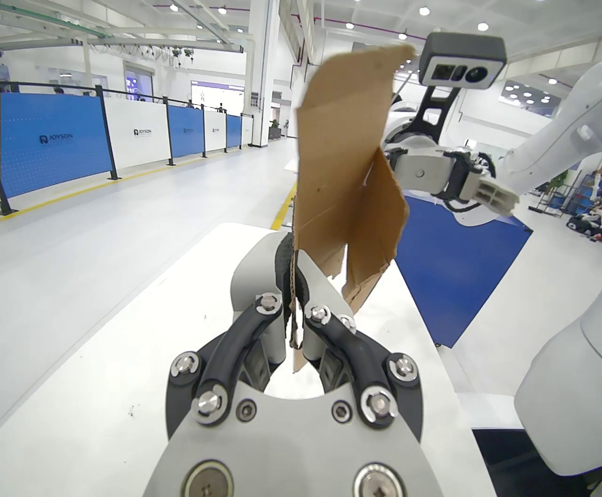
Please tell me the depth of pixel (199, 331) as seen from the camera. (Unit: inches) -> 15 in
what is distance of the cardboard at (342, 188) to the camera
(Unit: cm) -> 14 cm
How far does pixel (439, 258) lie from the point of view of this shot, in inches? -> 42 in
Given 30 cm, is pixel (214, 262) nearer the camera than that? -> no
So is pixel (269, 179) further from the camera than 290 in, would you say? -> no
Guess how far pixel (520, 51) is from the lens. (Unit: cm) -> 425 cm
